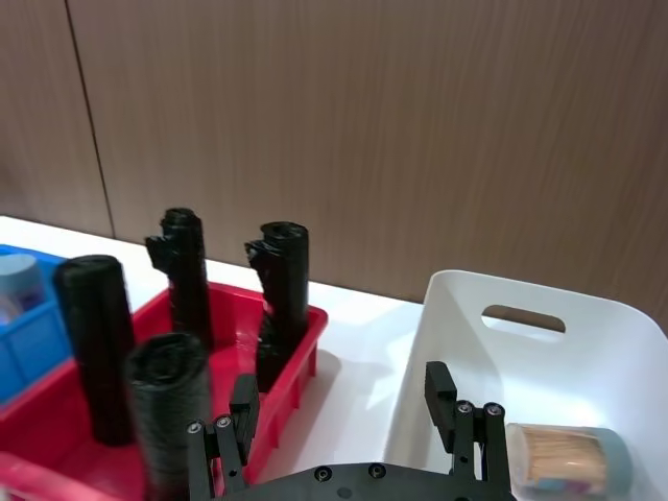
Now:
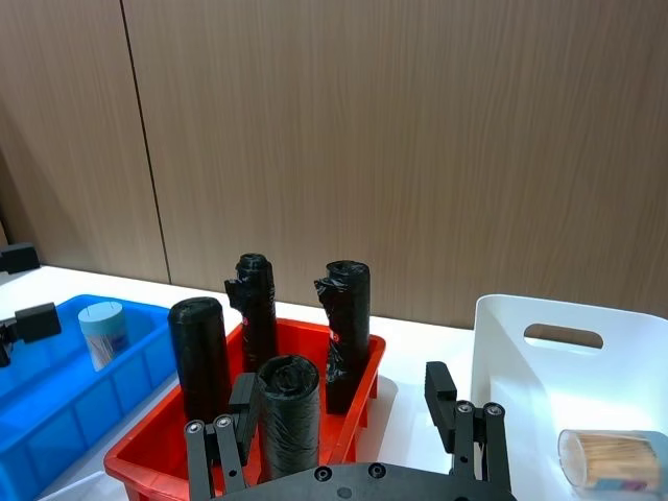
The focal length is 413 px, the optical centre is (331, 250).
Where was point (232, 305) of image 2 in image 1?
[154, 265]
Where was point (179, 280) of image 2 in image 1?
[123, 235]
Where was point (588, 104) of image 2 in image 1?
[577, 58]
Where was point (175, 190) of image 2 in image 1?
[116, 134]
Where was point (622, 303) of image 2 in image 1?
[592, 286]
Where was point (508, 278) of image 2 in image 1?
[474, 252]
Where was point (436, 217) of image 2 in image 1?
[400, 180]
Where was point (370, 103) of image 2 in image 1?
[332, 43]
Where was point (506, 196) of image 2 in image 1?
[478, 161]
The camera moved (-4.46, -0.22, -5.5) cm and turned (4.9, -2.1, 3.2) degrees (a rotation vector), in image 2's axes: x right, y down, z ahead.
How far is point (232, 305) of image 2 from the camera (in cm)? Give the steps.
In image 1: (154, 265)
Lens distortion: small
Corrected for the turn = (154, 265) rotated by (-4.9, 2.1, -3.2) degrees = (172, 309)
Shift in x = 172 - 232 = -60 px
Pixels from centre = 172 - 331 = -159 px
Depth = (focal length * move right - pixels from centre * move ahead) / shift = (413 * (-4.46) - (-159) * (-5.5)) / (-60) = (-1841.98 - 874.5) / (-60) = -2716.48 / (-60) = 45.3 cm
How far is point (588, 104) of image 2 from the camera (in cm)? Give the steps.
In image 1: (577, 58)
Lens distortion: small
Corrected for the turn = (577, 58) rotated by (-4.9, 2.1, -3.2) degrees = (578, 82)
Shift in y = 82 - 104 = -22 px
Pixels from centre = 82 - 250 = -168 px
Depth = (focal length * move down - pixels from centre * move ahead) / shift = (413 * (-0.22) - (-168) * (-5.5)) / (-22) = (-90.86 - 924) / (-22) = -1014.86 / (-22) = 46.1 cm
